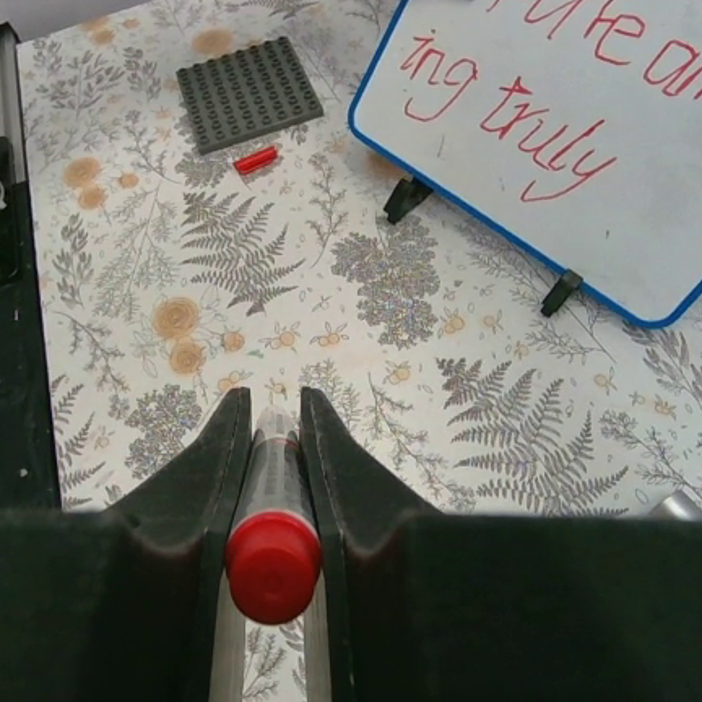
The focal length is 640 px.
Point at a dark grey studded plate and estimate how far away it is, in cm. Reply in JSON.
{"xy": [242, 95], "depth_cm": 65.6}
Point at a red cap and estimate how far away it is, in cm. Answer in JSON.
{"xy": [272, 550], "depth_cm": 6.7}
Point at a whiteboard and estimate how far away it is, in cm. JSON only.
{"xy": [606, 103], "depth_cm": 43.8}
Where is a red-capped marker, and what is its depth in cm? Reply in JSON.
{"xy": [264, 158], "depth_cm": 60.3}
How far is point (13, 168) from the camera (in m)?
0.66
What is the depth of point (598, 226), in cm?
46.0
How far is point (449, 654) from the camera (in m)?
0.03
